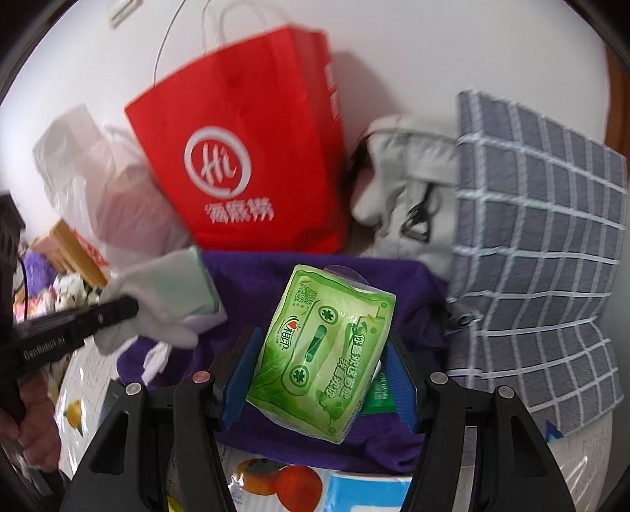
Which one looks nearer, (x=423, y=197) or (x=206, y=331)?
(x=423, y=197)

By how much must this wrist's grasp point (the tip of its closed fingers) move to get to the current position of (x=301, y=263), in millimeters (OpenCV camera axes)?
(-23, -42, 150)

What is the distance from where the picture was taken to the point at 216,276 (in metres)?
0.31

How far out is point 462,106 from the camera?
13.0cm

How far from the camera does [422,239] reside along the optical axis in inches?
9.15

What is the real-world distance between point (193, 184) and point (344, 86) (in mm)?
225

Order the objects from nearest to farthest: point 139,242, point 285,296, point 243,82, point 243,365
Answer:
point 243,365
point 285,296
point 243,82
point 139,242

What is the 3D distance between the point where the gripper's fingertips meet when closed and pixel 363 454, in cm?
12.3

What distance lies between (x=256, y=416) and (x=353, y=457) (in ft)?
0.33

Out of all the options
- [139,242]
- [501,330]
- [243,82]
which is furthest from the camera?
[139,242]

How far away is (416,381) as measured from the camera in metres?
0.07

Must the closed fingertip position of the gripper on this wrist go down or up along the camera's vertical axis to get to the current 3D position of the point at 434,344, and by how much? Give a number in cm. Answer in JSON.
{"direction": "down", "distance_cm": 2.8}

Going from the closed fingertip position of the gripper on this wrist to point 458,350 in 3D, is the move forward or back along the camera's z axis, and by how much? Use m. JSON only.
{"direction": "forward", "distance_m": 0.044}

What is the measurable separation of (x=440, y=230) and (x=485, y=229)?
0.07 m

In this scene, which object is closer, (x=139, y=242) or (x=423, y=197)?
(x=423, y=197)

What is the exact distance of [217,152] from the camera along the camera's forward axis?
21.3 cm

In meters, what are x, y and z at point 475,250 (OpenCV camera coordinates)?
(0.117, -0.014, 0.157)

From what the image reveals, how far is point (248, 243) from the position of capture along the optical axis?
0.31 metres

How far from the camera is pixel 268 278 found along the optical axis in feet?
0.97

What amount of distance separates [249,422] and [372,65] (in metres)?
0.41

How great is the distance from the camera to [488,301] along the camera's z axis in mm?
175

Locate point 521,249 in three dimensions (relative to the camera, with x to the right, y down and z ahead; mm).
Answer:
(167, -16, 149)

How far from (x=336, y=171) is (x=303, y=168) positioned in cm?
5.0

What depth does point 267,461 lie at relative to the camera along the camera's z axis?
0.547 feet

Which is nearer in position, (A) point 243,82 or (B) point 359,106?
(A) point 243,82

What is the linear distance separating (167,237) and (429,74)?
1.442 ft

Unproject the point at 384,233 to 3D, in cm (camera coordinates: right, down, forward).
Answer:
(7.3, -3.9, 26.6)
